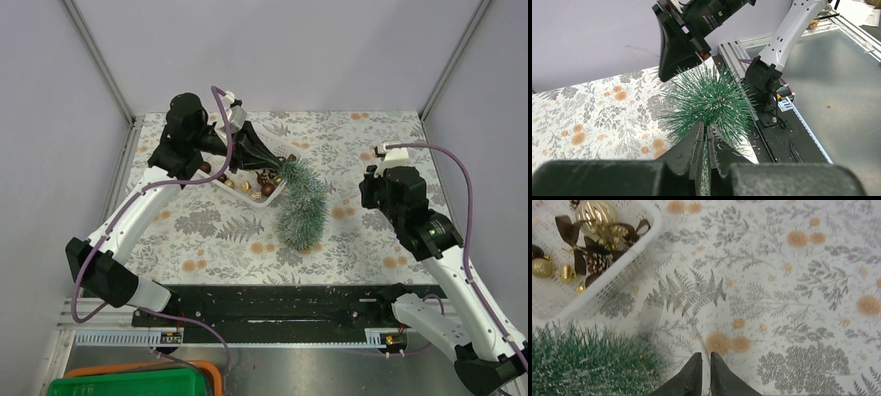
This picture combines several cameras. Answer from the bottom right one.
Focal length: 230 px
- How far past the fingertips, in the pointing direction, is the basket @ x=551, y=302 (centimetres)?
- 25.6 cm
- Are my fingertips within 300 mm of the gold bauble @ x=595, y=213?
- no
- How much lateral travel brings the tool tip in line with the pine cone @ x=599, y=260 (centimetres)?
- 19.6 cm to the left
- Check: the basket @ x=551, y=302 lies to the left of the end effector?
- yes
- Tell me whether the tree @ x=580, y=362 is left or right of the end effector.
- left
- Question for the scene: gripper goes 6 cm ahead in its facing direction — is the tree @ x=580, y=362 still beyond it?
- no
